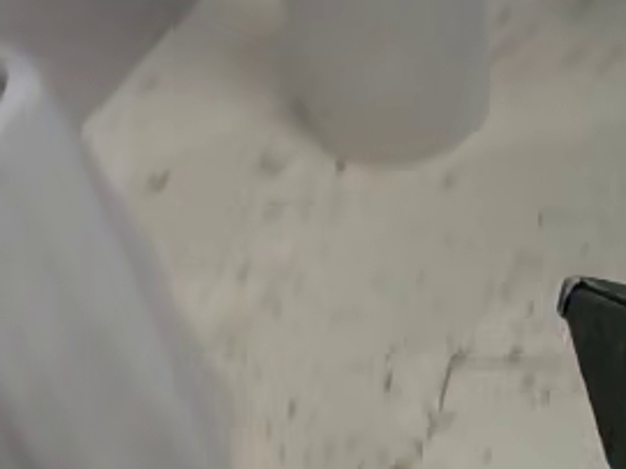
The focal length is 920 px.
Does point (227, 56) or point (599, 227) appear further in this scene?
point (227, 56)

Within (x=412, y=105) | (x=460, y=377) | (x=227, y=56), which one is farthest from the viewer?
(x=227, y=56)

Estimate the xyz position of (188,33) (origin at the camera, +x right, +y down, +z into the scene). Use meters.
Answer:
(-0.064, -0.103, 0.462)

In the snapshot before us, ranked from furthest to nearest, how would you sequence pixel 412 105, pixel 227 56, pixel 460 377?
pixel 227 56, pixel 412 105, pixel 460 377

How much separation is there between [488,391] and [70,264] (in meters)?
0.14

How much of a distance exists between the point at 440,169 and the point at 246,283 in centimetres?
8.9

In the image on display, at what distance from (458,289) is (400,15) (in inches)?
3.79

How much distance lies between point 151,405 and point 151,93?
0.788ft

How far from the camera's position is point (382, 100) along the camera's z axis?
13.60 inches

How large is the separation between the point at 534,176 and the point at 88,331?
20.6 centimetres

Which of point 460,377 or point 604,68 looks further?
point 604,68

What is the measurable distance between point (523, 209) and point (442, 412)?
9.3cm

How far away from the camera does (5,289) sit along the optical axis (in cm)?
18.1

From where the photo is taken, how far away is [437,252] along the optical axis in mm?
328

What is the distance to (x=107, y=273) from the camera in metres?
0.20

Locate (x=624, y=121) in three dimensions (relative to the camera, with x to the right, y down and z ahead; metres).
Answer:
(0.117, -0.043, 0.366)

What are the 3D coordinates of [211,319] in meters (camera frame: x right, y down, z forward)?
(-0.036, 0.030, 0.317)

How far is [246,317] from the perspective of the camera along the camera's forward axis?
0.32m

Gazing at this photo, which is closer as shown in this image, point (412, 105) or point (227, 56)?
point (412, 105)

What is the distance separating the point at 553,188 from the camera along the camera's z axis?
1.128 feet

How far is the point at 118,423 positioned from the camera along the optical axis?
21.2cm

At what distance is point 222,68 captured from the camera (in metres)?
0.43

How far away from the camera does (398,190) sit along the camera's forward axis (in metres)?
0.35
